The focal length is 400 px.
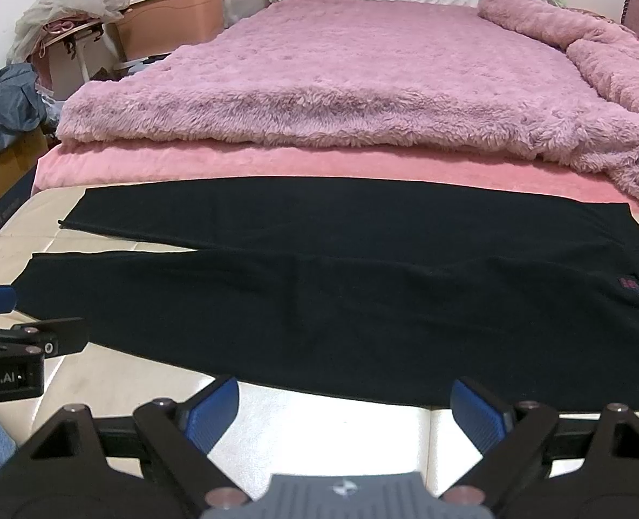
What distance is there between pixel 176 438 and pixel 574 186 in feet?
2.15

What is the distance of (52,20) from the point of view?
1124mm

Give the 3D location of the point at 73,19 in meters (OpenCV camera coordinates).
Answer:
(-1.018, -0.993, 1.201)

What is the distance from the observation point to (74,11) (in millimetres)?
1159

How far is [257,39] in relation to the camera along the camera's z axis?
3.854 feet

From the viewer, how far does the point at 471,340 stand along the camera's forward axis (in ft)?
1.16

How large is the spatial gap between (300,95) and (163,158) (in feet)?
0.87

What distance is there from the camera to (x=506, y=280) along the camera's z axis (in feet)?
1.26

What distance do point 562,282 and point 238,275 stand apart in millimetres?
351

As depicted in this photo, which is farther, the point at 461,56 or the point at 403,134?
the point at 461,56

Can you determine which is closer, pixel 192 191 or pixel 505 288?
pixel 505 288

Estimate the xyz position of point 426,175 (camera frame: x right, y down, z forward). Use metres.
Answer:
(0.157, -0.127, 0.578)

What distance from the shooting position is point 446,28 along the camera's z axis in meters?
1.27

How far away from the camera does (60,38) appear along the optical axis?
47.69 inches

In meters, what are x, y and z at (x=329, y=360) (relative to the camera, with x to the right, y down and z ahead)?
(0.009, 0.091, 0.358)

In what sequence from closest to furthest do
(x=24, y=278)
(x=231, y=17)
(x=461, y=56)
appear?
(x=24, y=278), (x=461, y=56), (x=231, y=17)

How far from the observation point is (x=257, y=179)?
1.956 ft

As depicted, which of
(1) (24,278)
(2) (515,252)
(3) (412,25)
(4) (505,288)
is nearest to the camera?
(4) (505,288)

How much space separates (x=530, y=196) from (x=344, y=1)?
5.684 ft

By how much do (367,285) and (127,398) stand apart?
268 mm

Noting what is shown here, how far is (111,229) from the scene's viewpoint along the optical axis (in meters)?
0.55

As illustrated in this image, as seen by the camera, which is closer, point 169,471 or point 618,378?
point 169,471

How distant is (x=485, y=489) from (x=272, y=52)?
1089mm
